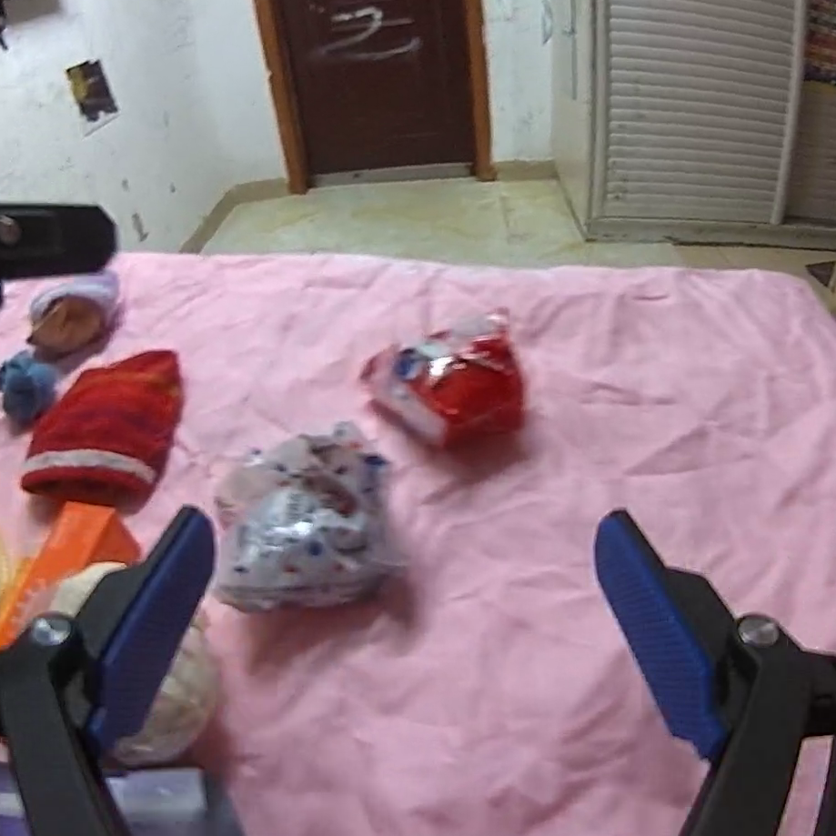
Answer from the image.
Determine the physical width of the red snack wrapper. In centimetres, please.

I'd estimate 5.3 centimetres.

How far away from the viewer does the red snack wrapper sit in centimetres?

About 19.4 centimetres from the camera.

